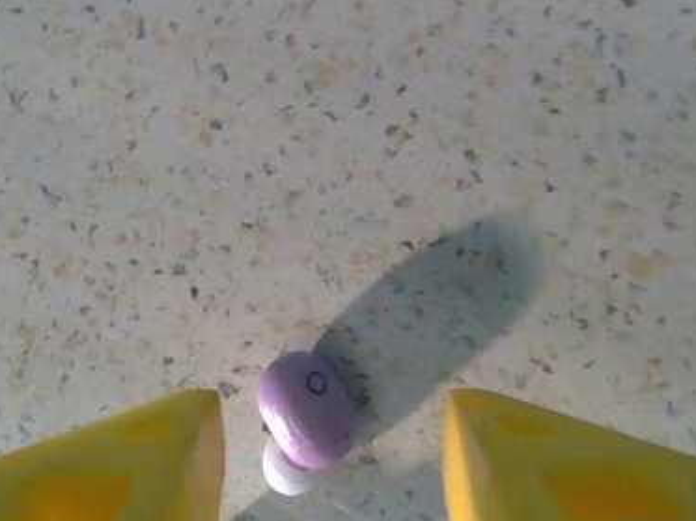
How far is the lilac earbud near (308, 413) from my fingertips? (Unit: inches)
About 1.5in.

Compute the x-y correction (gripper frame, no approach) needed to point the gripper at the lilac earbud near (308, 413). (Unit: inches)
Left 0.2in; down 1.1in.

